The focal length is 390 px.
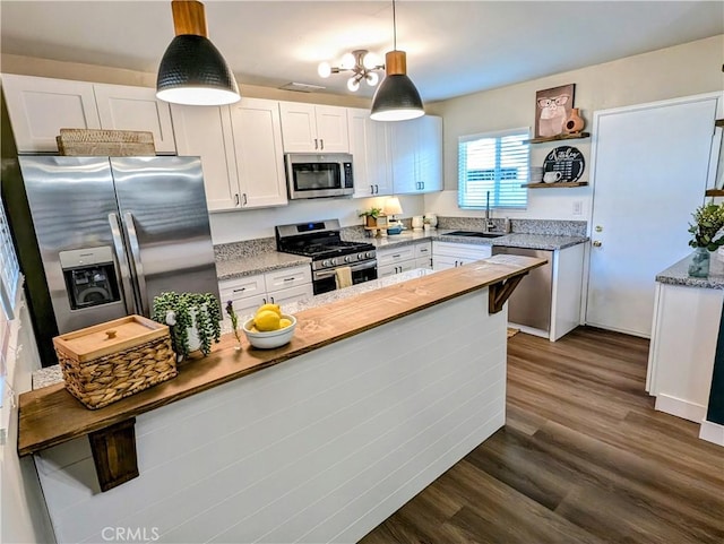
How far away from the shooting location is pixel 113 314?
95.4 inches

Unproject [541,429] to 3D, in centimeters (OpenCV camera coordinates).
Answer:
(115, 100, 246)

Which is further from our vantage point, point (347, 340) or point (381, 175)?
point (381, 175)

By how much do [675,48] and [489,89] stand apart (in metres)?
1.63

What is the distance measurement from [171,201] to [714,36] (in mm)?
4129

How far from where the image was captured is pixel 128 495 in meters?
1.11

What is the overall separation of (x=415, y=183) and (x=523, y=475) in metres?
3.38

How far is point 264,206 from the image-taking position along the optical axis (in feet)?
11.5

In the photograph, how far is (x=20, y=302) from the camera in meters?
1.72

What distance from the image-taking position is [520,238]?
13.3 feet

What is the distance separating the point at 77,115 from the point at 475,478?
3.28 meters

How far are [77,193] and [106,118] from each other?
0.71m

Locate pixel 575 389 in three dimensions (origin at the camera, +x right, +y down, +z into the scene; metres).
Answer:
(1.60, 0.88, 2.90)

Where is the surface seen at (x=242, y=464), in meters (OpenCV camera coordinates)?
(-0.41, 0.67, 1.34)

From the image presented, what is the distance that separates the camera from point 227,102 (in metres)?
1.62

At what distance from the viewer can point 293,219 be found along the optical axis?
4023mm

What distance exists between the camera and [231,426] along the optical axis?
129cm

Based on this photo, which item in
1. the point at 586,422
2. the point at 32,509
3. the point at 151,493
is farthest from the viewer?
the point at 586,422

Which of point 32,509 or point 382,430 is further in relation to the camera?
point 382,430

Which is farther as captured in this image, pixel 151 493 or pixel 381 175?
pixel 381 175

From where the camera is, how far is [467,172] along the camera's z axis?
470 centimetres

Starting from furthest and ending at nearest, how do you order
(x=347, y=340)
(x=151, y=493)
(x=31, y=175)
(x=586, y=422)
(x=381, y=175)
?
(x=381, y=175), (x=586, y=422), (x=31, y=175), (x=347, y=340), (x=151, y=493)

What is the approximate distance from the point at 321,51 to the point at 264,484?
2.73 metres
